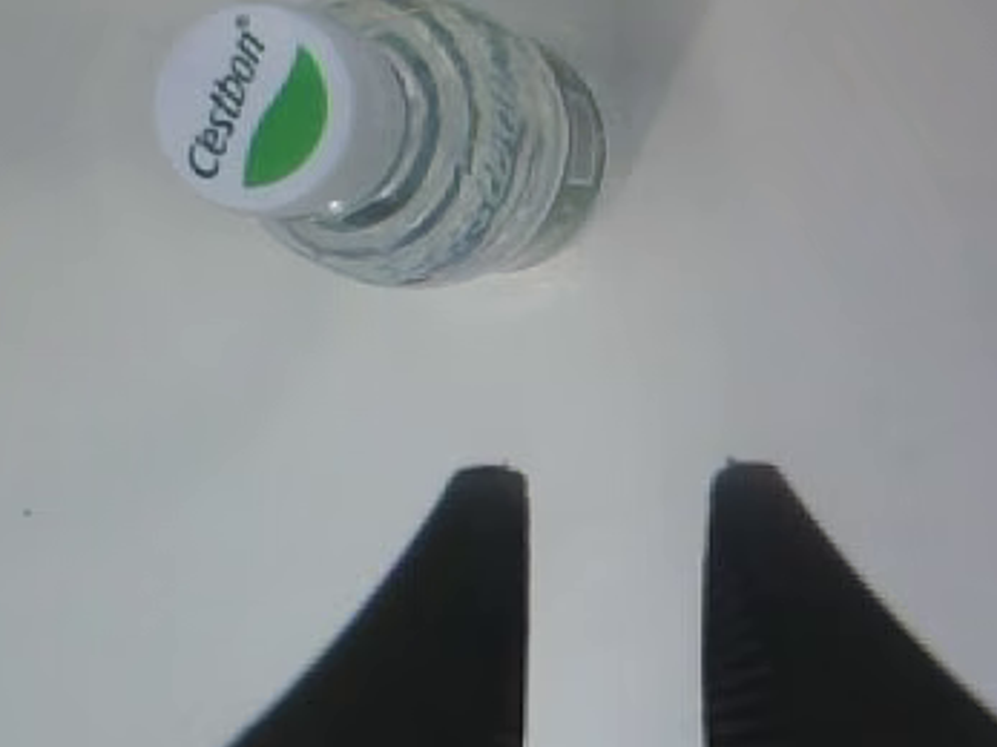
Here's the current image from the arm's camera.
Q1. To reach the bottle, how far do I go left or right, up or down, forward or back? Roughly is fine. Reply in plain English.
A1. 31 millimetres to the left, 1 millimetre up and 110 millimetres forward from the fingertips.

